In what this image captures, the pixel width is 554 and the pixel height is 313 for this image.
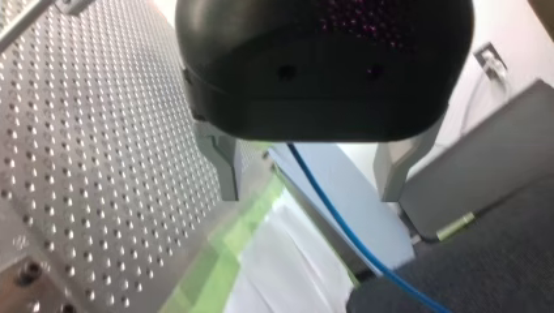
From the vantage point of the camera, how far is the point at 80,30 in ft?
1.543

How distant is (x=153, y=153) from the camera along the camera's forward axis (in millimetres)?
439

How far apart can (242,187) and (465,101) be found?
112.6 centimetres

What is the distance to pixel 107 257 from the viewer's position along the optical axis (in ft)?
0.942

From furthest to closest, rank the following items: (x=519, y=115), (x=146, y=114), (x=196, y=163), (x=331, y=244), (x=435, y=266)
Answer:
1. (x=519, y=115)
2. (x=331, y=244)
3. (x=435, y=266)
4. (x=196, y=163)
5. (x=146, y=114)

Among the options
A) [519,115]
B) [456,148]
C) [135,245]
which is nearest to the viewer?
[135,245]

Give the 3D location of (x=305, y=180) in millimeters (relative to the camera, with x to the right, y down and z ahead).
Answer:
(58, 29, 977)

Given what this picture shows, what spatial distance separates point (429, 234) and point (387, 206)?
0.524 ft

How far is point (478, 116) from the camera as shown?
1.433 metres

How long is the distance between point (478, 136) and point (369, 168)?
392 mm

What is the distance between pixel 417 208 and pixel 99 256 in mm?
1256

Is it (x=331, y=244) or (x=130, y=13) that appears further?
(x=331, y=244)

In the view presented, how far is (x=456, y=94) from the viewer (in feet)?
4.703

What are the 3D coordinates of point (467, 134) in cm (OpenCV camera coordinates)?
(67.2, -12.3, 144.3)

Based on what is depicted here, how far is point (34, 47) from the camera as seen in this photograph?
369mm

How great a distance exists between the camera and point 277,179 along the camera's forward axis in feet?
2.729

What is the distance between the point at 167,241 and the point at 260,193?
32.1 centimetres

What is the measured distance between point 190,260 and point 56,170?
0.459 feet

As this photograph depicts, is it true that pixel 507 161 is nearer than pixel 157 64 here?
No

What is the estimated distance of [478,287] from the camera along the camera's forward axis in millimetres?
645

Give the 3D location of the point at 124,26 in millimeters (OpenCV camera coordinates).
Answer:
(-237, -215, 602)

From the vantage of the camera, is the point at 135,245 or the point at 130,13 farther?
the point at 130,13

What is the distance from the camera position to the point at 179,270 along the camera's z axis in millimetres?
350
